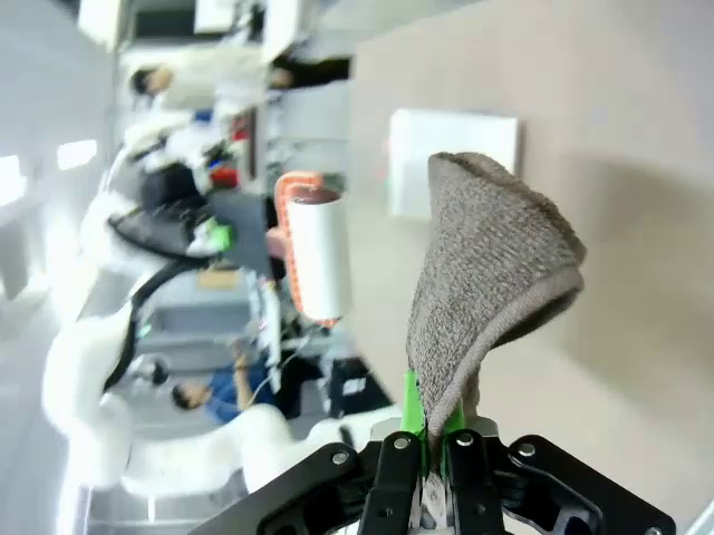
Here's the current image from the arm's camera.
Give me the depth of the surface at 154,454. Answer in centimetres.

~65.1 centimetres.

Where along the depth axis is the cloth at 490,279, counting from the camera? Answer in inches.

~4.4 inches.

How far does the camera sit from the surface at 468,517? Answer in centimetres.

~7.2 centimetres.

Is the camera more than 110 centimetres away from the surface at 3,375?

Yes.

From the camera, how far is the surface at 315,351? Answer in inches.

~94.8 inches.

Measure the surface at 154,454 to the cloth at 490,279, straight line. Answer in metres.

~0.750 metres.

